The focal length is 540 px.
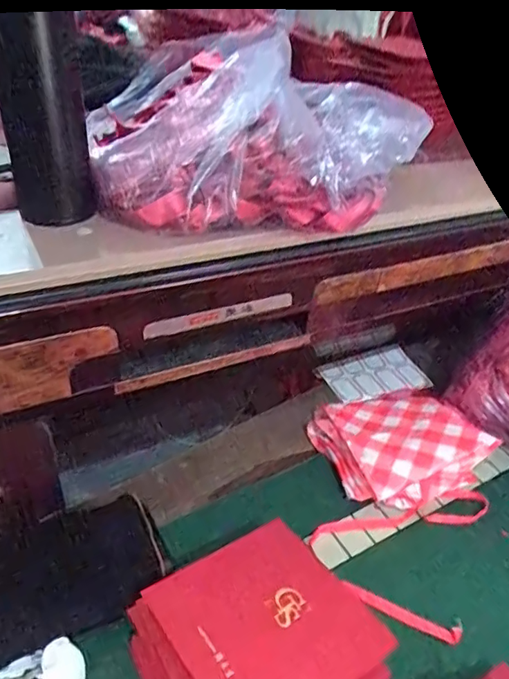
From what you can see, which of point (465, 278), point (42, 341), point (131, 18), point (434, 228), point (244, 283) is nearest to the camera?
point (42, 341)

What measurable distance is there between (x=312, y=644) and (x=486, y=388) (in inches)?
13.55

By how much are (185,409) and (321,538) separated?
0.196m

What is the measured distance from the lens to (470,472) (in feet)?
1.902

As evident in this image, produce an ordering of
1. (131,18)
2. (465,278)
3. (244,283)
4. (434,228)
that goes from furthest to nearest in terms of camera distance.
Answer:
(131,18) > (465,278) > (434,228) > (244,283)

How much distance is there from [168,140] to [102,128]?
0.145 metres

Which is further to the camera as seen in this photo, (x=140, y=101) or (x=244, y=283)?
(x=140, y=101)

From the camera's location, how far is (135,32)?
1.111m

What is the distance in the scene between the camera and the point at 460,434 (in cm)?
57.1

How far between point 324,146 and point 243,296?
5.69 inches

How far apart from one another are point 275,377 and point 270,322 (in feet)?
0.334

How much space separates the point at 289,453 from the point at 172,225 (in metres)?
0.301

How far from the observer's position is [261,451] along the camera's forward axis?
62.0cm

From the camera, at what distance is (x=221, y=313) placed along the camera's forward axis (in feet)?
1.598

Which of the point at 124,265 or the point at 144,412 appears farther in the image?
the point at 144,412

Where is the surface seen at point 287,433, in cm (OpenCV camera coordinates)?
(3.9, 11.0, 63.7)

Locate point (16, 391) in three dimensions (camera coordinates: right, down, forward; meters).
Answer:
(-0.192, 0.042, 0.437)

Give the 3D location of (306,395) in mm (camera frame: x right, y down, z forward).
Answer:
(65, 70, 672)

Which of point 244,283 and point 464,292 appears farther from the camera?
point 464,292

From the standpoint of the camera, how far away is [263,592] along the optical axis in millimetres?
418

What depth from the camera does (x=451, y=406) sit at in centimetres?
61.3

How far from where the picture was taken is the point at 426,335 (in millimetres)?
683

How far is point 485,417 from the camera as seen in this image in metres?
0.613
